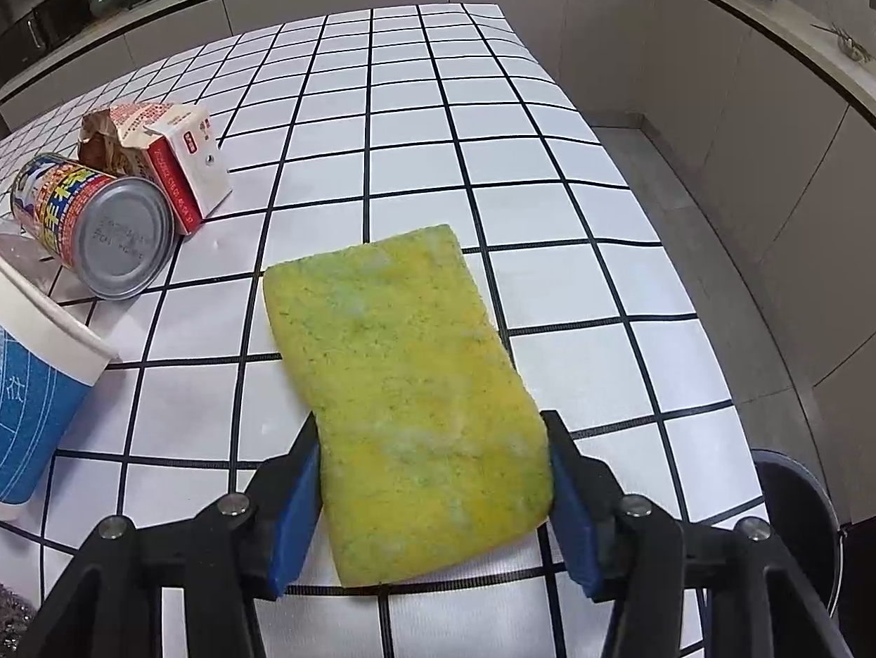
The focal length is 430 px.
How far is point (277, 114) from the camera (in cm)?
24.4
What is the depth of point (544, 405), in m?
0.131
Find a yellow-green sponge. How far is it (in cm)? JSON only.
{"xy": [406, 387], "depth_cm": 11.7}
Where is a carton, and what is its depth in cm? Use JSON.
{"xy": [173, 154], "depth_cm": 15.9}
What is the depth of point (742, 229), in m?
1.140
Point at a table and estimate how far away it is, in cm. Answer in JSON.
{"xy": [497, 141], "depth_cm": 21.3}
